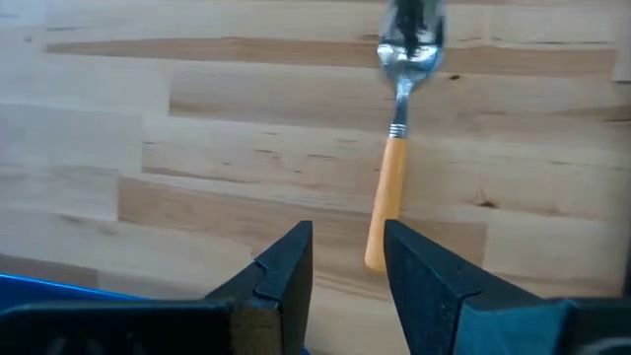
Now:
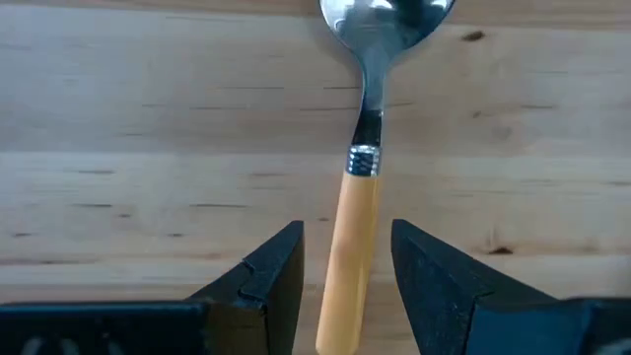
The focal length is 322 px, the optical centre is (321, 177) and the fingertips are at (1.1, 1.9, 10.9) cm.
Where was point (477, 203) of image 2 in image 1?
[466, 168]
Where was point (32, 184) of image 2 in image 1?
[239, 137]
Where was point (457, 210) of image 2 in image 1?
[453, 171]
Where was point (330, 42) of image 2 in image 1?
[384, 79]
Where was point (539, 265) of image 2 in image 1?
[519, 219]
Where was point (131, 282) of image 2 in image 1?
[268, 198]
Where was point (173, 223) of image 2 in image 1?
[298, 164]
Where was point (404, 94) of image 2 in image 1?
[420, 103]
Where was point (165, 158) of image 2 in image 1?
[300, 128]
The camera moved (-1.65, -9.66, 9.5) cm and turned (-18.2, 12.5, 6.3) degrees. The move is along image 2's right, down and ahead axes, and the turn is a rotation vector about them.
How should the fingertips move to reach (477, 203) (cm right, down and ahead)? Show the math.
Same point in image 1: (466, 168)
Lens distortion: small
With the camera's turn undone = (466, 168) rotated by (18.2, -12.5, -6.3) degrees = (387, 53)
Parallax in y = 53 − 203 = -150 px
Pixels from centre = 53 − 177 = -124 px
Depth = (focal length × move down − pixels from centre × move ahead) / parallax = (322 × (-9.66) − (-124) × 9.5) / (-150) = (-3110.52 − (-1178)) / (-150) = -1932.52 / (-150) = 12.9 cm
Right of the camera = (x − centre x) × depth / focal length = (477 − 321) × 12.9 / 322 = 6.2 cm
Down from the camera = (y − centre y) × depth / focal length = (203 − 177) × 12.9 / 322 = 1.0 cm
From the fingertips = (right, down, depth) − fingertips = (6.2, 1.0, 12.9) − (1.1, 1.9, 10.9) = (5.1, -0.9, 2.0) cm
Between the fingers? no
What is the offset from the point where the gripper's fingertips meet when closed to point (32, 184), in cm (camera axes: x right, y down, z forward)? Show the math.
Same point in image 1: (239, 137)
Lens distortion: small
With the camera's turn undone = (239, 137) rotated by (18.2, -12.5, -6.3) degrees = (134, 31)
Parallax in y = 31 − 184 = -153 px
Pixels from centre = 31 − 177 = -146 px
Depth = (focal length × move down − pixels from centre × move ahead) / parallax = (322 × (-9.66) − (-146) × 9.5) / (-153) = (-3110.52 − (-1387)) / (-153) = -1723.52 / (-153) = 11.3 cm
Right of the camera ≈ -10.3 cm
Down from the camera ≈ 0.3 cm
From the fingertips = (right, down, depth) − fingertips = (-10.3, 0.3, 11.3) − (1.1, 1.9, 10.9) = (-11.4, -1.6, 0.4) cm
Between the fingers? no
